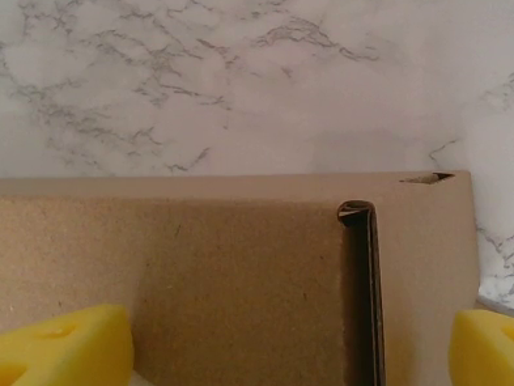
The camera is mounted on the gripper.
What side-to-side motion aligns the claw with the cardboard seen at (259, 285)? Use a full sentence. In the left-right direction, the cardboard is displaced from the claw by 0.5 centimetres left.
